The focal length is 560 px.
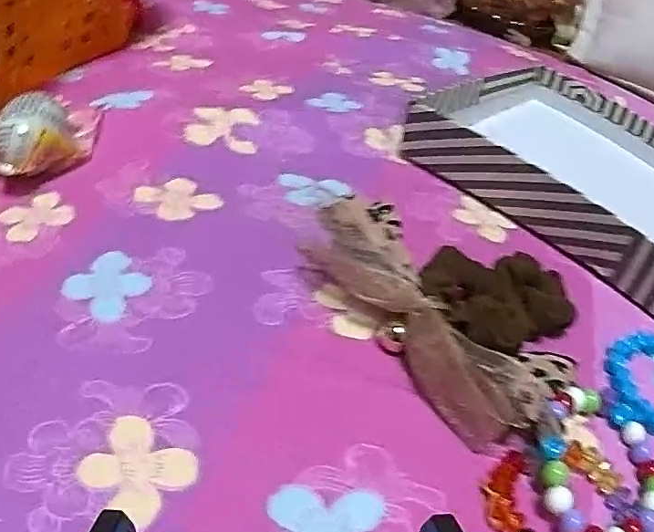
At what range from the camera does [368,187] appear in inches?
12.29

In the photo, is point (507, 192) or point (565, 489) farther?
point (507, 192)

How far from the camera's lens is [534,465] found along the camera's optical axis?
181 mm

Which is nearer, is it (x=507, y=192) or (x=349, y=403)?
(x=349, y=403)

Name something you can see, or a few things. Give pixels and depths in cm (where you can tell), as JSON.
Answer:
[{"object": "striped box", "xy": [602, 224], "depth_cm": 26.9}, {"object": "multicolour bead bracelets", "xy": [575, 516]}, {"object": "flowered bed", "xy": [9, 360], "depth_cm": 18.7}]

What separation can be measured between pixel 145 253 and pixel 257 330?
68mm

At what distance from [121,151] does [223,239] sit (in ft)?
0.35

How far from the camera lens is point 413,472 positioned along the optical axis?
0.18 meters

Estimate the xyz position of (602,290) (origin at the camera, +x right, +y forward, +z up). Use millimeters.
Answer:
(148, 278, -7)

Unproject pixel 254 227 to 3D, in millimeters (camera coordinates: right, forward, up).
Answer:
(-34, 268, 19)

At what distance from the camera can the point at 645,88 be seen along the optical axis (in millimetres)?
804

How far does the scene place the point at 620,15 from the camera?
2.682ft

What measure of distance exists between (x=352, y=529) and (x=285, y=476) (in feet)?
0.09

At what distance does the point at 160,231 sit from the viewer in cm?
25.7

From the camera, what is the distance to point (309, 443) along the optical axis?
17.9 cm

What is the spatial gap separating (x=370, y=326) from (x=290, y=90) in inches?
9.78

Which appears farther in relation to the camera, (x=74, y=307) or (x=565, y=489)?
(x=74, y=307)

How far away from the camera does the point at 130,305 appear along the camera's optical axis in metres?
0.22
